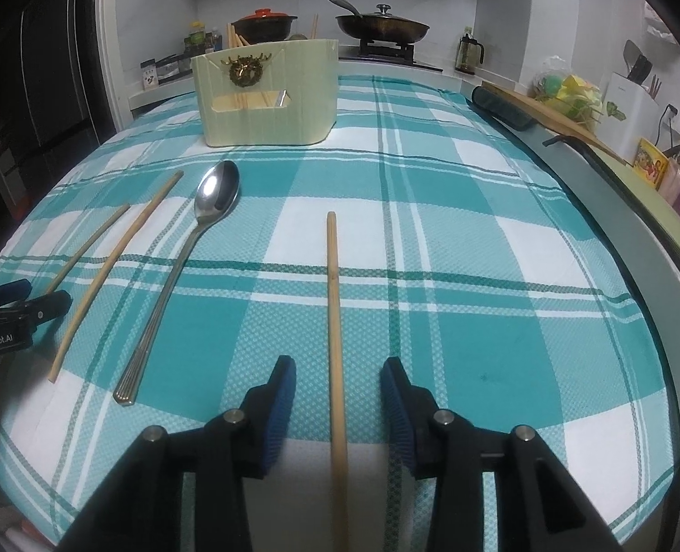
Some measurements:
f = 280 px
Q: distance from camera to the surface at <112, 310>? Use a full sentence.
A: From the lens, the surface at <112, 310> is about 14cm away.
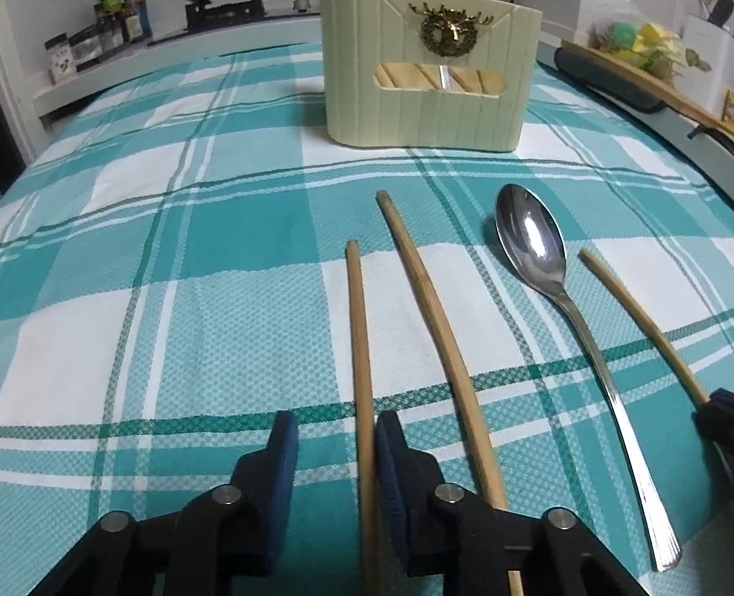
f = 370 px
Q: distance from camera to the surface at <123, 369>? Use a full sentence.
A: From the lens, the surface at <123, 369> is about 13cm away.
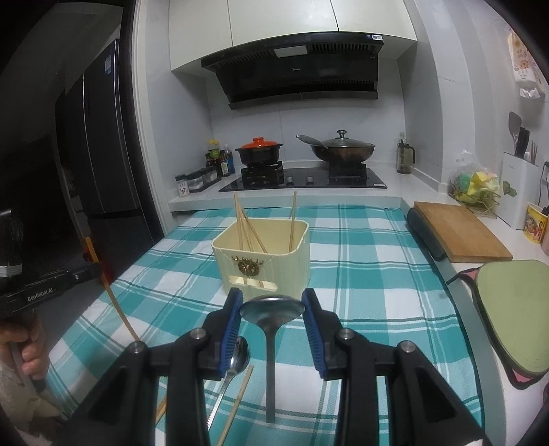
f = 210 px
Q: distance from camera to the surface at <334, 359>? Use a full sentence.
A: From the lens, the surface at <334, 359> is about 7cm away.
